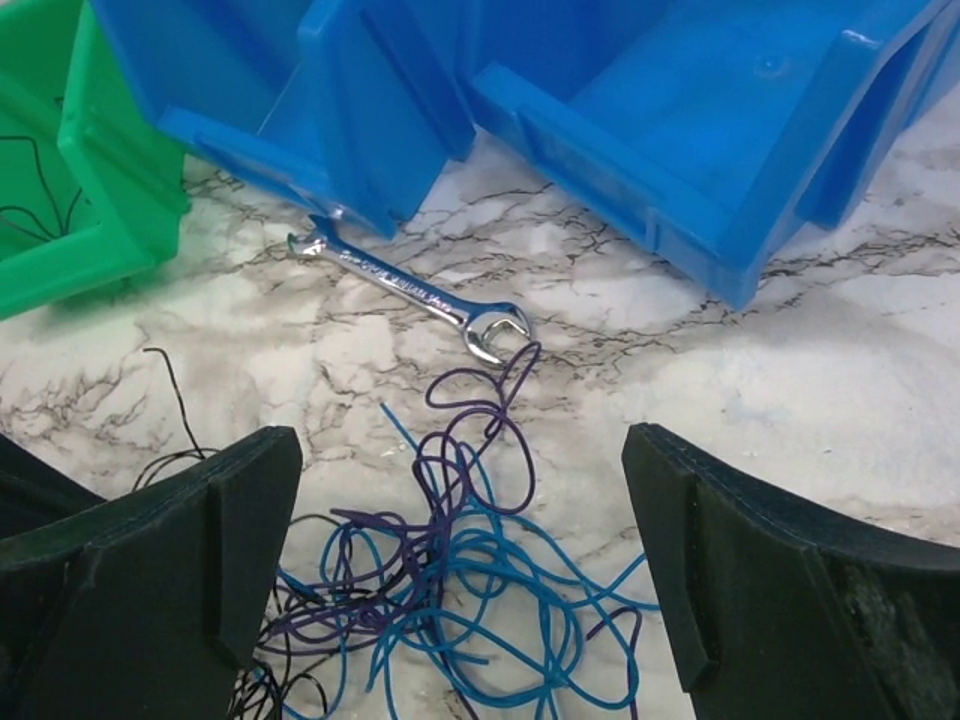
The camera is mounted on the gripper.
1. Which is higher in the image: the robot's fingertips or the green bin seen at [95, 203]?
the green bin seen at [95, 203]
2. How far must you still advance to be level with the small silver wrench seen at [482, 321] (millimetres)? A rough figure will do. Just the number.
103
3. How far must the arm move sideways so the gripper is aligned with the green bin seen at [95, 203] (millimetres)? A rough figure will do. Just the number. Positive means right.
-186
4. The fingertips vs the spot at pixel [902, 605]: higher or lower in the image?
higher
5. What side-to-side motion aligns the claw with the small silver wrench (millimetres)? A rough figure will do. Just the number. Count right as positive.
6
